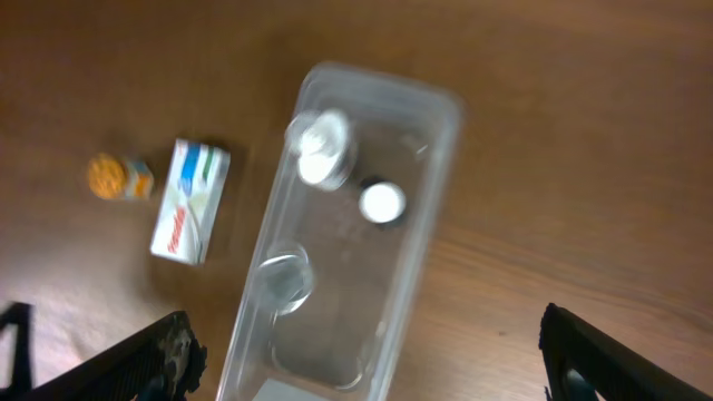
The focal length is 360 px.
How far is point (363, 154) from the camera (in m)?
0.395
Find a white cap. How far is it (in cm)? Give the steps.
Pixel: (382, 201)
Endpoints: (361, 213), (402, 192)
Size in pixels = sqrt((402 - 361)^2 + (213 - 192)^2) = 46 px
True size ≈ 3.5 cm
Depth = focal length * true size / size in pixels = 360 * 3.5 / 46 = 27.4 cm
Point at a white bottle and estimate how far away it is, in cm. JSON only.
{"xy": [318, 156], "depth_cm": 29.2}
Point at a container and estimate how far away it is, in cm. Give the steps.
Pixel: (429, 195)
Endpoints: (261, 226), (421, 269)
Size in pixels = sqrt((421 - 261)^2 + (269 - 226)^2) = 166 px
True size ≈ 17.9 cm
Depth = focal length * true size / size in pixels = 360 * 17.9 / 166 = 38.8 cm
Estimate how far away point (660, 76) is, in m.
0.372
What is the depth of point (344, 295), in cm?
39.1
